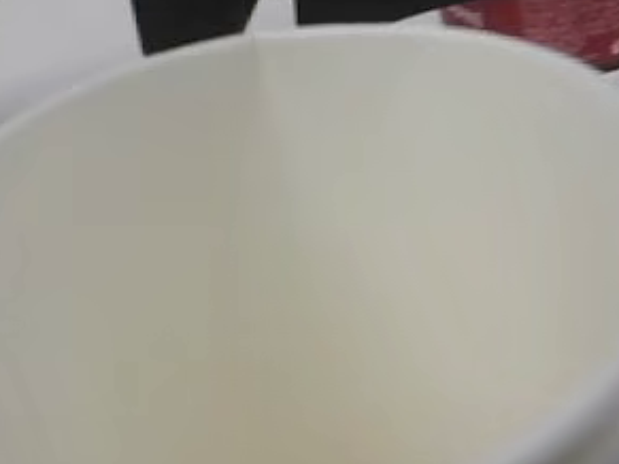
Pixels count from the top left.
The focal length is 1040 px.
distance camera to the spot at 269,96 (cm)	11.0
measured depth of the spot at 247,154 (cm)	11.2
camera-nearest of the spot at 13,186 and the spot at 22,86	spot at 13,186
